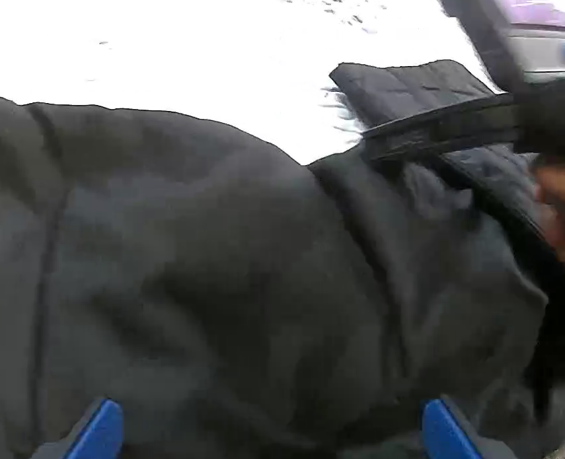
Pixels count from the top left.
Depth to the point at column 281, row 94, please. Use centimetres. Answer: 31.2 cm
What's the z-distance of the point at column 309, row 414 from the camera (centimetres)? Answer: 15.4 cm
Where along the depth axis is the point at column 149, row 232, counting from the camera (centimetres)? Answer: 17.1 cm
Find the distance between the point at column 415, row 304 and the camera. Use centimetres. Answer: 18.1 cm
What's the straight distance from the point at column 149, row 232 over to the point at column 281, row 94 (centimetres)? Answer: 18.7 cm
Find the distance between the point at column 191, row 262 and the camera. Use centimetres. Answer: 16.6 cm
